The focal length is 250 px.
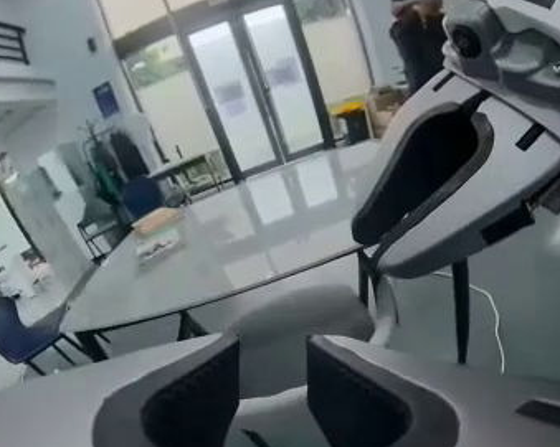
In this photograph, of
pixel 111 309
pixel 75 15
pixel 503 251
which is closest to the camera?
pixel 111 309

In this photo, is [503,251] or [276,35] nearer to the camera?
[503,251]

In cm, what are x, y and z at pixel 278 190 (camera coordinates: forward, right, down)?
(88.5, -0.6, -11.9)

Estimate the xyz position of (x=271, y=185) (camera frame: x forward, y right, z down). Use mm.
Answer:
(959, -32, -149)

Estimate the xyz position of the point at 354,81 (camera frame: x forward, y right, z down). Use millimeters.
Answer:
(3530, 1192, -2252)

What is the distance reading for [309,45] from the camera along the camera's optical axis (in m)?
3.209

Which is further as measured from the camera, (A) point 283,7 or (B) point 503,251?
(A) point 283,7

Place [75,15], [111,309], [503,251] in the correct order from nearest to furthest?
[111,309]
[503,251]
[75,15]

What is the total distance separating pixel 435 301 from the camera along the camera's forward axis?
106.2 centimetres

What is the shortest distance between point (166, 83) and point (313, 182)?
341.7 centimetres

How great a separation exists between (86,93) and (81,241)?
2.167m

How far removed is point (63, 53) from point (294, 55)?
3.391 meters

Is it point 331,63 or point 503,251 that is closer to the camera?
point 503,251

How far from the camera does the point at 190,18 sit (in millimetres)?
2734

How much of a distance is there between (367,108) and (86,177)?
13.962ft

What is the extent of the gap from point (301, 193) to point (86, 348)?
0.791 meters

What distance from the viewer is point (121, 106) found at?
2.863 m

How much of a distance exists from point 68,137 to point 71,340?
319.9 centimetres

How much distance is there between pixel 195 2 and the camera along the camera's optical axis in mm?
2631

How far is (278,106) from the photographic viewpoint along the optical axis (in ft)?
11.640

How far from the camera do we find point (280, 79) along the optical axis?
11.096 ft

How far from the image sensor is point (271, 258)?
0.529m

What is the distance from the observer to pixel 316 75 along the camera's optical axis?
3.396 m
